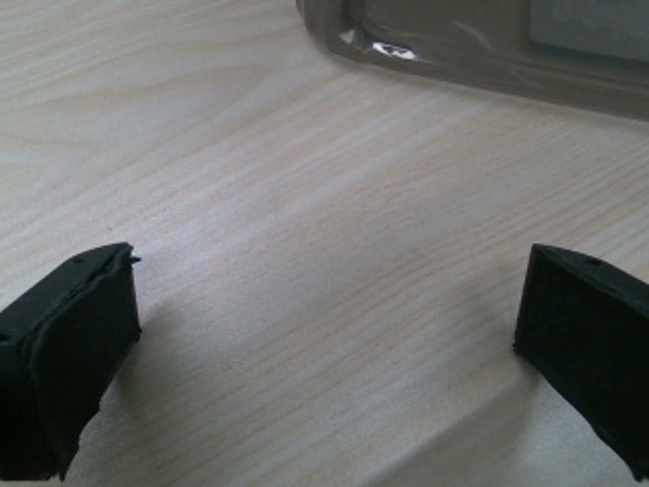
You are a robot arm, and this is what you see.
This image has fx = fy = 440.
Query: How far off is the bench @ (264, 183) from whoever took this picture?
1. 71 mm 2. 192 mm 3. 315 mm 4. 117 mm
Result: 4.
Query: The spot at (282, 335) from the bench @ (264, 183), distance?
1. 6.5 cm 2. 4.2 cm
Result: 2.
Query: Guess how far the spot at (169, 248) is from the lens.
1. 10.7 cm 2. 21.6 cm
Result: 1.
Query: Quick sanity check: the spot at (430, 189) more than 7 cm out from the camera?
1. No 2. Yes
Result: 2.
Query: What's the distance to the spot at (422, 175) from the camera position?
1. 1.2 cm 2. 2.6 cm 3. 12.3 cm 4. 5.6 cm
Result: 3.
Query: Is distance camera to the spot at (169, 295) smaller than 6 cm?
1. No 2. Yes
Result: 1.
